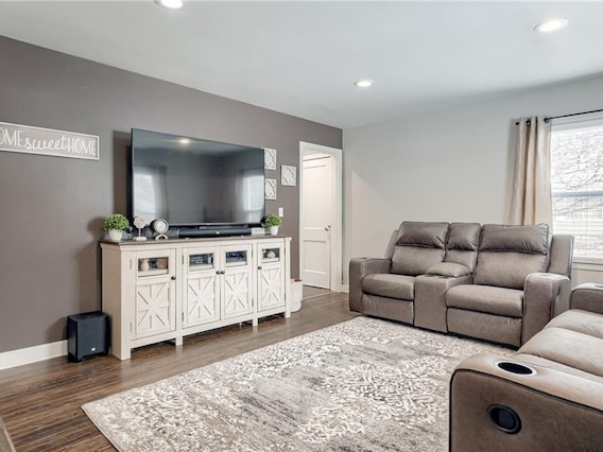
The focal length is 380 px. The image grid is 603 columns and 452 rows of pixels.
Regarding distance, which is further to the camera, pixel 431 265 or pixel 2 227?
pixel 431 265

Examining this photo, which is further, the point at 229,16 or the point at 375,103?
the point at 375,103

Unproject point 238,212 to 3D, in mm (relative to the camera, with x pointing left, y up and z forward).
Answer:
(685, 143, 4130)

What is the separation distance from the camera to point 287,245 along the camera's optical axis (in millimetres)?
4314

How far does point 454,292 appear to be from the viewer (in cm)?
356

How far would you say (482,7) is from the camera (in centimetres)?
248

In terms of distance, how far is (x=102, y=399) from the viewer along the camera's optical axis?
2287 mm

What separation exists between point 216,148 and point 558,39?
3032 mm

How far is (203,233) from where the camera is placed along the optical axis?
12.5 ft

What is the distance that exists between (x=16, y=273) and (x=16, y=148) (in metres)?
0.94

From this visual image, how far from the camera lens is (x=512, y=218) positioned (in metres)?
4.23

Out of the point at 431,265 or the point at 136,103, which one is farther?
the point at 431,265

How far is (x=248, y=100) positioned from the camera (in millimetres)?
4378

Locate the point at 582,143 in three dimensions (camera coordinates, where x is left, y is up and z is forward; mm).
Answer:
(-2790, 818, 3881)

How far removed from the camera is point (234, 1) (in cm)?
236

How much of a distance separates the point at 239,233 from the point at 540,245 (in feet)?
9.79

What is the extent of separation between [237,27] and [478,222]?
3428 millimetres

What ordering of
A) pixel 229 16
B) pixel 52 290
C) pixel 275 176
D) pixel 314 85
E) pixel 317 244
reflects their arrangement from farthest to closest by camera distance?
1. pixel 317 244
2. pixel 275 176
3. pixel 314 85
4. pixel 52 290
5. pixel 229 16

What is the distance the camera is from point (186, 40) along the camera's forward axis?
2.88 meters

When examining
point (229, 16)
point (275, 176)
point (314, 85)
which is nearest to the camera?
point (229, 16)

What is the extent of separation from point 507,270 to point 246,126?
3156 mm

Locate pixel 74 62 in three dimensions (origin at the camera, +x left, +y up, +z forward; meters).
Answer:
(1.88, 1.36, 3.14)

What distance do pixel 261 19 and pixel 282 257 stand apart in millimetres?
2439
